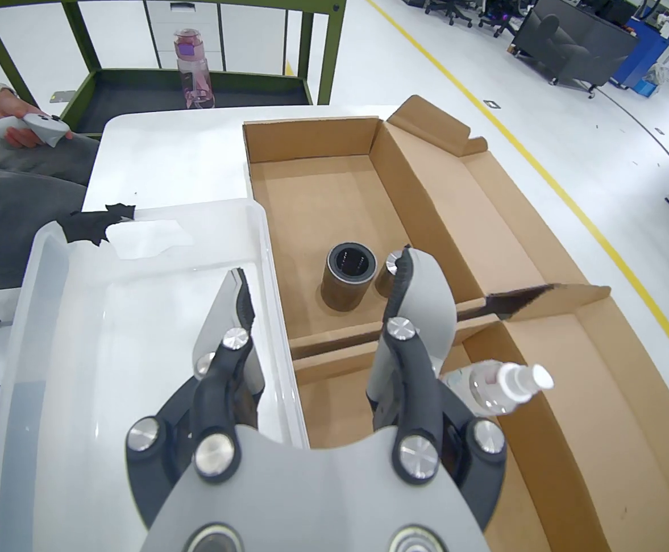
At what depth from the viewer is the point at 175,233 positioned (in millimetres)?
267

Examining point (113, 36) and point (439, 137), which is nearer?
point (439, 137)

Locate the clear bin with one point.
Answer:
(261, 224)

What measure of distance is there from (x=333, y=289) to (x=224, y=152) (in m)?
0.31

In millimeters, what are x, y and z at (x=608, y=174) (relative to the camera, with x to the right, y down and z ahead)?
(2010, -739, 1851)

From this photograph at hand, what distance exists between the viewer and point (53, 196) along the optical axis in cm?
41.5

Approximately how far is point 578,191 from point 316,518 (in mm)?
2301

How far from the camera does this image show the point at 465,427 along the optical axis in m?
0.07

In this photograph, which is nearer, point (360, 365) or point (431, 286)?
point (431, 286)

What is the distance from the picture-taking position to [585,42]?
220.1 centimetres

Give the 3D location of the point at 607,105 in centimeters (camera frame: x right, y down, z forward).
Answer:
(296.1, -183.7, 264.1)

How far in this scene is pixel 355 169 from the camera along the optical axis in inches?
17.31

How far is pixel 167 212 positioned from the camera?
24.3cm

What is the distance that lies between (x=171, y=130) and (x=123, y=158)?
92 millimetres

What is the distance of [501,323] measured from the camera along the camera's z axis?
266 millimetres

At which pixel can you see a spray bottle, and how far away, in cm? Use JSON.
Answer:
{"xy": [485, 381], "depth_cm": 19.7}

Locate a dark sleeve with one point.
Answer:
[347, 275]

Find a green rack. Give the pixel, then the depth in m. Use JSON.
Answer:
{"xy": [335, 42], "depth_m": 0.505}

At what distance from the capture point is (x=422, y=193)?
0.35 metres

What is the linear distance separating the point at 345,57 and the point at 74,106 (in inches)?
80.40

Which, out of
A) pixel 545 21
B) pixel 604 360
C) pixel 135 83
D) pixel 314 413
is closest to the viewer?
pixel 314 413
